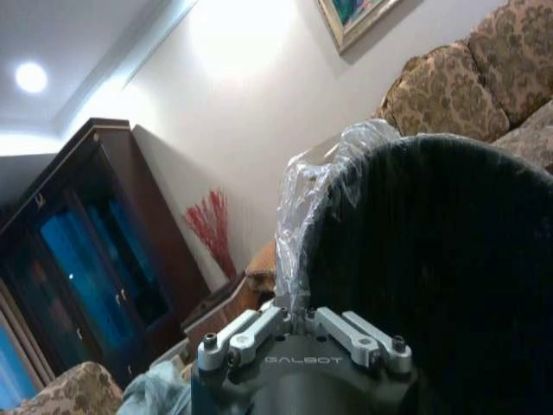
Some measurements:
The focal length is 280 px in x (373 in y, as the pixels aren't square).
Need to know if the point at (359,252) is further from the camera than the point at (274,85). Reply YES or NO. NO
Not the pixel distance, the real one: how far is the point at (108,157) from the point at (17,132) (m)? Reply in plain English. Estimated: 0.94 meters.
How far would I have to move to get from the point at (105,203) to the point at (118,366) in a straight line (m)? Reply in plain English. approx 1.10 meters
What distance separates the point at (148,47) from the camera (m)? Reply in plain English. I'd say 2.43 meters.
